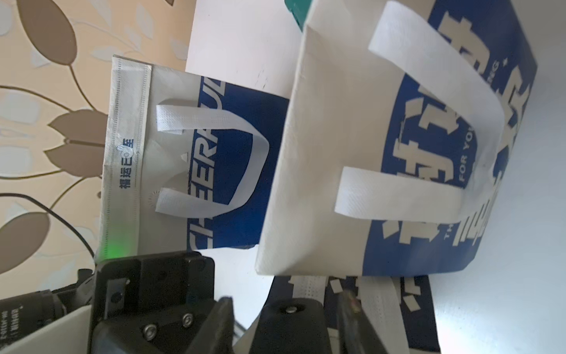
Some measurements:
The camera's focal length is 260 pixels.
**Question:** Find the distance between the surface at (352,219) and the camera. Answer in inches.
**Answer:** 6.2 in

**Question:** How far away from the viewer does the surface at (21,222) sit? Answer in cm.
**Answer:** 56.4 cm

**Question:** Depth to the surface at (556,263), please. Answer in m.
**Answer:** 0.252 m

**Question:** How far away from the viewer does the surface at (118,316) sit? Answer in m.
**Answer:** 0.152 m

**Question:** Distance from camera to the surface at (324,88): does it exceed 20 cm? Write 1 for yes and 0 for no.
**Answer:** 0

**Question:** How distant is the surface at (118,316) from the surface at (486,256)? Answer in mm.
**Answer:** 337 mm

